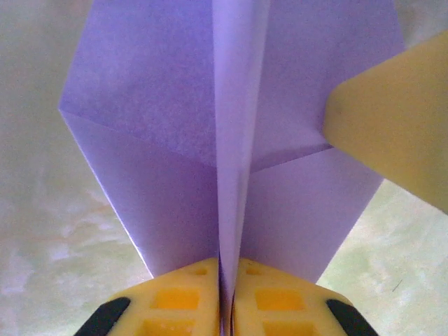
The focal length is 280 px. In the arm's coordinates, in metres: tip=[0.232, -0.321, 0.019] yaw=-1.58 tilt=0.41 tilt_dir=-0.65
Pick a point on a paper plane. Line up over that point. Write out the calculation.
Paper plane: pixel (161, 134)
Where the gripper would land: (223, 246)
Gap right in the image ≈ -0.021 m
Gap up in the image ≈ 0.042 m
Image right, in the arm's axes = (cos(yaw), sin(yaw)) = (cos(-1.58), sin(-1.58)) = (-0.009, -1.000)
Image up, in the arm's axes = (-sin(yaw), cos(yaw)) = (1.000, -0.009)
Move = gap right * image right + gap up * image up = -0.021 * (-0.009, -1.000) + 0.042 * (1.000, -0.009) = (0.042, 0.021) m
Target = tip + move = (0.232, -0.321) + (0.042, 0.021) = (0.274, -0.300) m
Length of the move = sqrt(0.042^2 + 0.021^2) = 0.047 m
Lined up before moving (within 0.02 m)? 0.047 >= 0.02, so no
